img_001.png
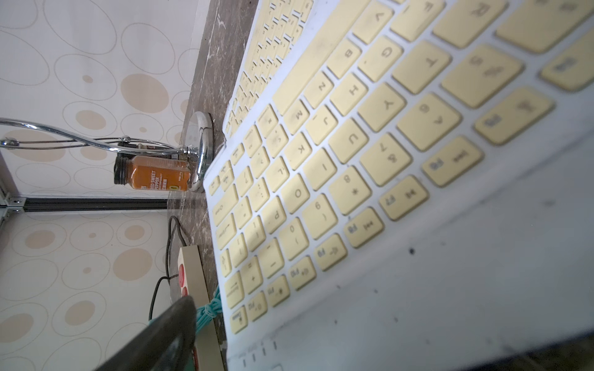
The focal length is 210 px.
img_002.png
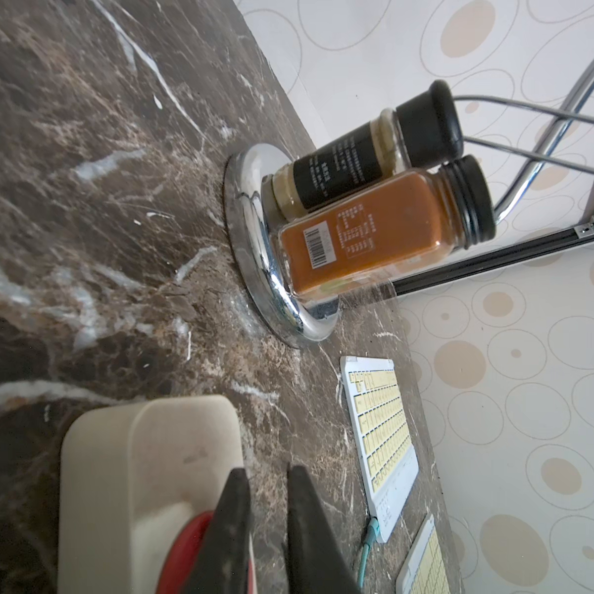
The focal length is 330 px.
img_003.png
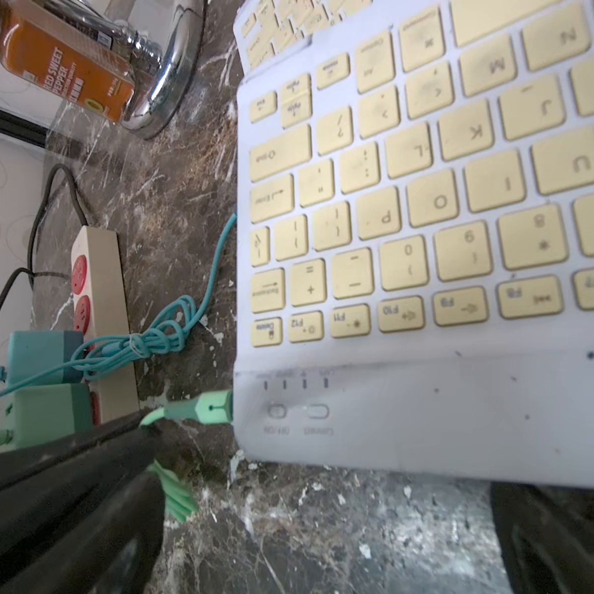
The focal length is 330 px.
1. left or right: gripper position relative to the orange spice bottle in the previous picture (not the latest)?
Left.
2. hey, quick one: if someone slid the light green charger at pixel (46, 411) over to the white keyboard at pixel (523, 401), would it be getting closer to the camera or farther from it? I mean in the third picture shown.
Closer.
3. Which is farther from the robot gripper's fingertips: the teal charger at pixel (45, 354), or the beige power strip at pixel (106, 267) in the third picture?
The beige power strip.
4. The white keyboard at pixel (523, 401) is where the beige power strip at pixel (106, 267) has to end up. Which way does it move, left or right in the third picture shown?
Right.
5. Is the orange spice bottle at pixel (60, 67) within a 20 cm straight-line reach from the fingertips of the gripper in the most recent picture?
No.
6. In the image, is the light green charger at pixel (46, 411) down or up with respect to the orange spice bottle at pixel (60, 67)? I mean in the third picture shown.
Down.
